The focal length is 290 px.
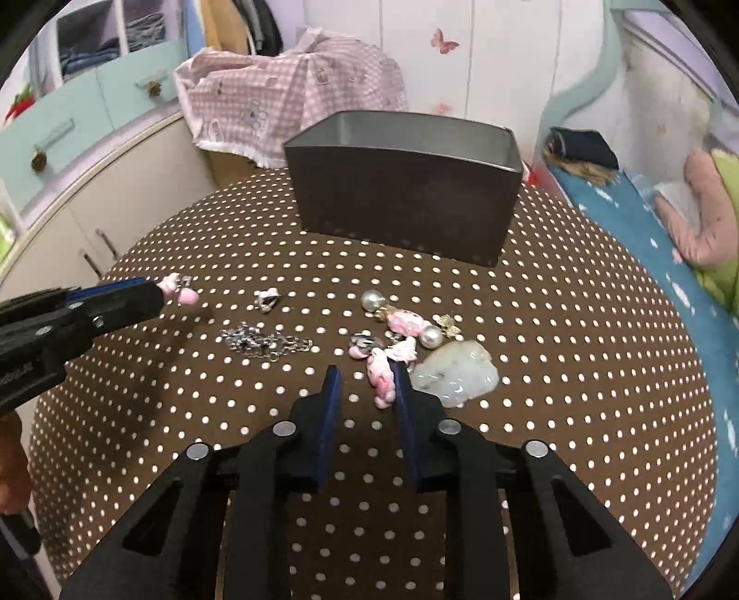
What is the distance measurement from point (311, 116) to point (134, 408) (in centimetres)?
66.0

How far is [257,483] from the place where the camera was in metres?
0.06

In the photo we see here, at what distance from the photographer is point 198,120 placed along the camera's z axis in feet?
1.98

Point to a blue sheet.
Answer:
[647,240]

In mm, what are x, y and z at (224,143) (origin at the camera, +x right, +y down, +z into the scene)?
(-404, -476, 660)

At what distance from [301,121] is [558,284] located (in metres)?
0.65

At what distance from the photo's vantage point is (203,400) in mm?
124

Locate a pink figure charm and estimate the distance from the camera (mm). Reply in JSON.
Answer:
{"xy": [382, 380], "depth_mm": 119}

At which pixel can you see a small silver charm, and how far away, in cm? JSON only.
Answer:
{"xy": [268, 298], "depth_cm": 15.3}

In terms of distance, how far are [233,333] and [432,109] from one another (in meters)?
1.38

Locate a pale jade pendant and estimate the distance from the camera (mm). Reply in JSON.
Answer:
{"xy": [455, 372], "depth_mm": 118}

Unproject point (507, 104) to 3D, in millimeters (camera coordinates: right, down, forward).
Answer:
(660, -933, 943)

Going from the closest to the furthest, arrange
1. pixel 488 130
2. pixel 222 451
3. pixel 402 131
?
pixel 222 451 → pixel 488 130 → pixel 402 131

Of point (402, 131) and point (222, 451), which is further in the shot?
point (402, 131)

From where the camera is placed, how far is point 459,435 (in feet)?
0.24

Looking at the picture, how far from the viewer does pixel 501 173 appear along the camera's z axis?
11.8cm

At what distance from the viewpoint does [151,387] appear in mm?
128

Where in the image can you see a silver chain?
(263,344)

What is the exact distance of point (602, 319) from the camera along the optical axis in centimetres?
13.5

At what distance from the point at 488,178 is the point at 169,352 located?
7.99 inches

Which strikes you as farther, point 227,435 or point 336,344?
point 336,344

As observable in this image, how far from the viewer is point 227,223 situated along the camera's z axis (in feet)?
0.72

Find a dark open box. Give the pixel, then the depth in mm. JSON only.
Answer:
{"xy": [407, 203], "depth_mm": 155}
